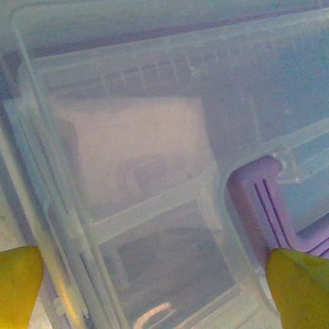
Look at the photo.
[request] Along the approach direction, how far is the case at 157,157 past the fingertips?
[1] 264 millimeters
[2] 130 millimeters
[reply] [2] 130 millimeters
